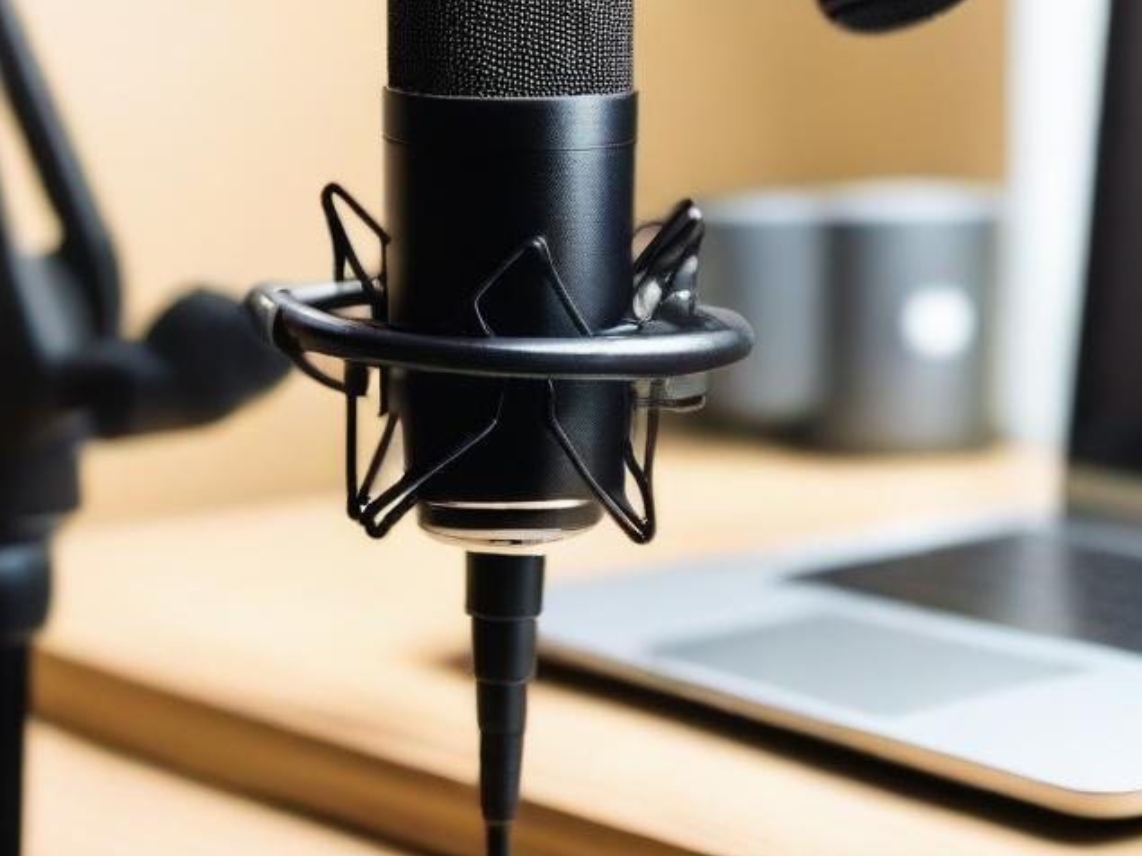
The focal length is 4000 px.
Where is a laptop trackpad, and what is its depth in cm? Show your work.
Pixel: (860, 664)
Edge pixels: (653, 650), (1076, 671)
Size in the image = sqrt((1076 - 653)^2 + (671 - 650)^2) = 424 px
True size ≈ 11.0 cm
Distance from the camera = focal length * true size / size in the image = 4000 * 11.0 / 424 = 103.8 cm
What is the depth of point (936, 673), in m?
1.028
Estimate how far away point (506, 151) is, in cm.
81.4
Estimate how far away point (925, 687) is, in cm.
101.1
